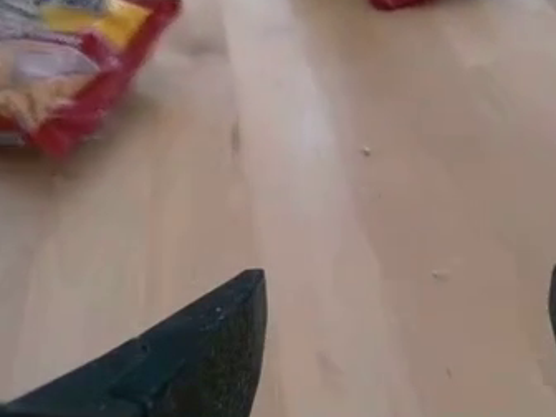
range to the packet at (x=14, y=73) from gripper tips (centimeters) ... 22.6
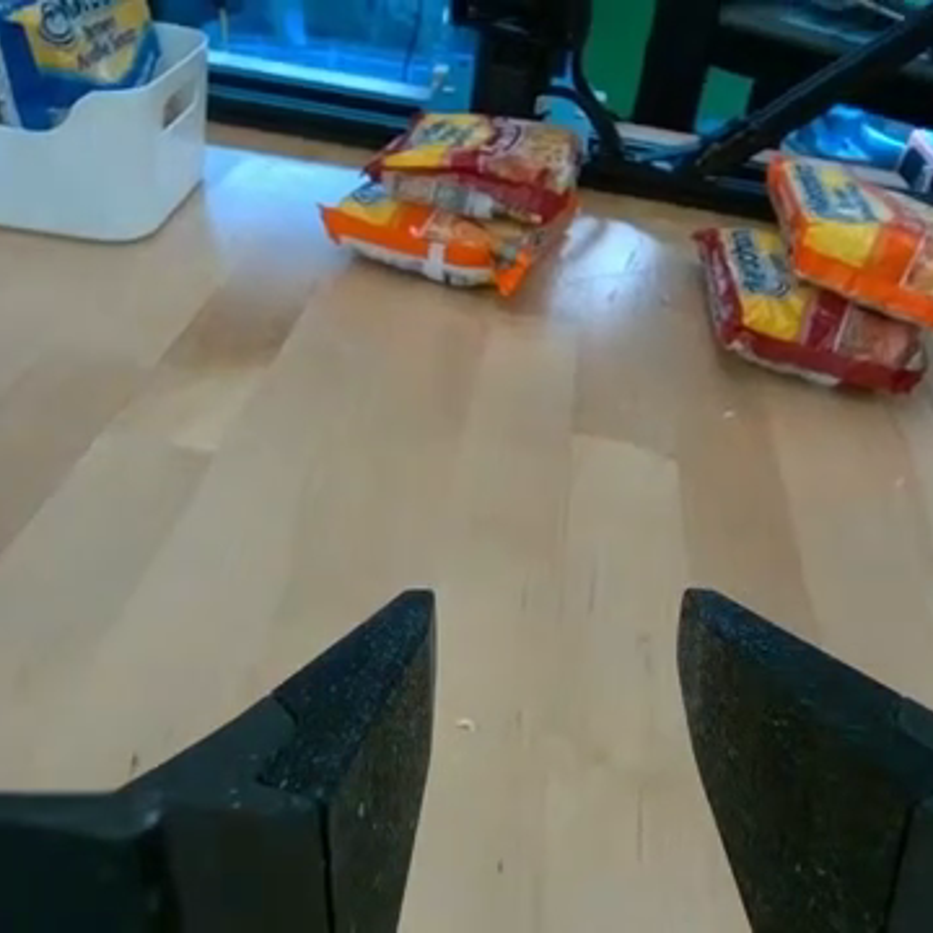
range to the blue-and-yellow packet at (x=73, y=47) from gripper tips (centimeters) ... 43.5
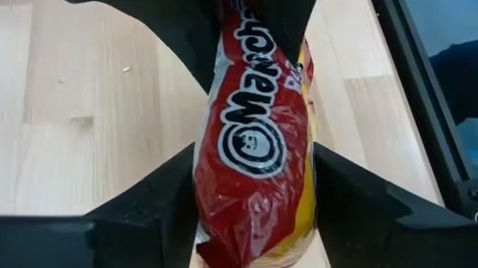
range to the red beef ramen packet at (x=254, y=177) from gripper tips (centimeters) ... 4.1
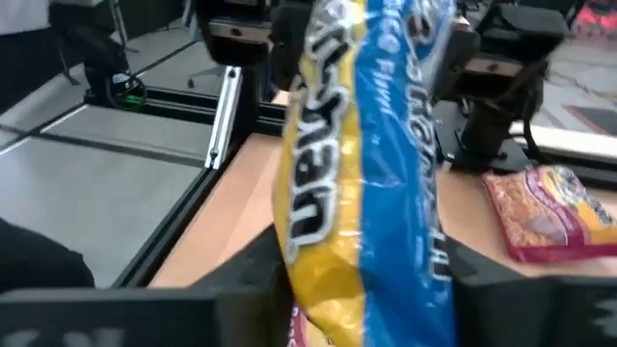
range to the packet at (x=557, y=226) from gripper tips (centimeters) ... 32.7
